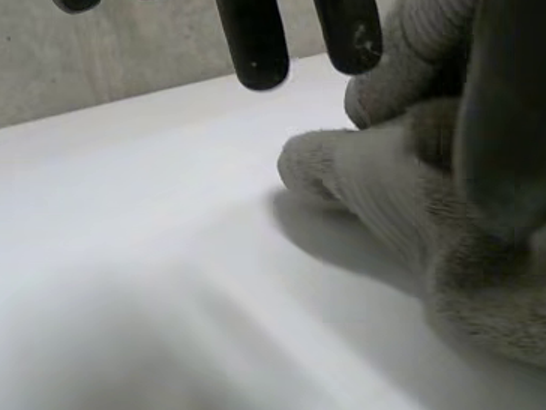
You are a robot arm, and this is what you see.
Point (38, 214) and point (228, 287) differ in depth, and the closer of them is point (228, 287).
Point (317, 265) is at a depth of 33 centimetres.
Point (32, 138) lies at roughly 60 centimetres from the camera.
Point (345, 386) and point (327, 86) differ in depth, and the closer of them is point (345, 386).
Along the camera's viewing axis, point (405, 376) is 24 centimetres out.
